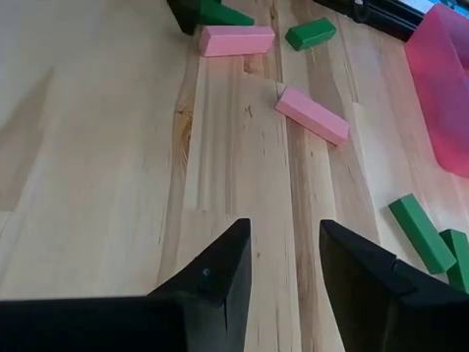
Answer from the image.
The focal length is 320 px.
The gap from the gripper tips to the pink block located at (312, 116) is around 21 centimetres.
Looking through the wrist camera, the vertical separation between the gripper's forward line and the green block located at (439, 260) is 11 centimetres down.
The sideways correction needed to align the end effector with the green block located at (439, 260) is 15 centimetres right.
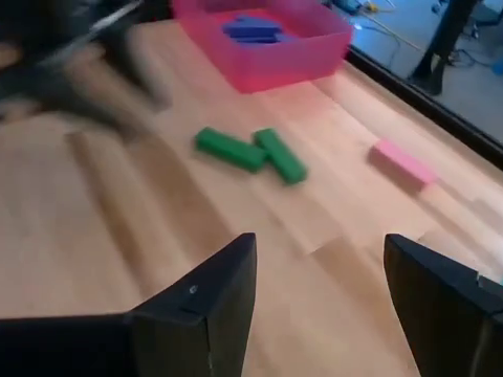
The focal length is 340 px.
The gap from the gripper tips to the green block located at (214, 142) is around 27 centimetres.
